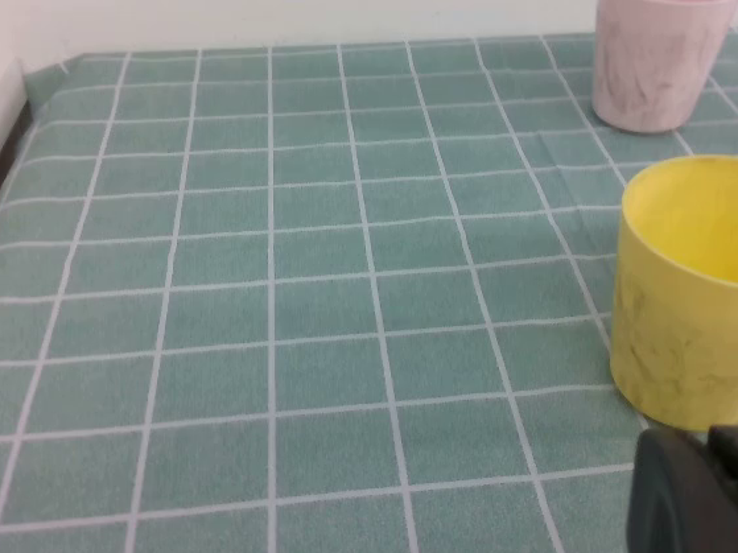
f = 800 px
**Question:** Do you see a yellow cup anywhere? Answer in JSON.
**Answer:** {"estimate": true}

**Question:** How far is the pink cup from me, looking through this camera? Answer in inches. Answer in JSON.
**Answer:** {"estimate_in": 17.6}

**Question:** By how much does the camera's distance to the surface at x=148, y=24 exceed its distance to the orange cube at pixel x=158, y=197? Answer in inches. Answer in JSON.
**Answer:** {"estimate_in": null}

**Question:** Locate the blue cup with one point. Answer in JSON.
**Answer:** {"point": null}

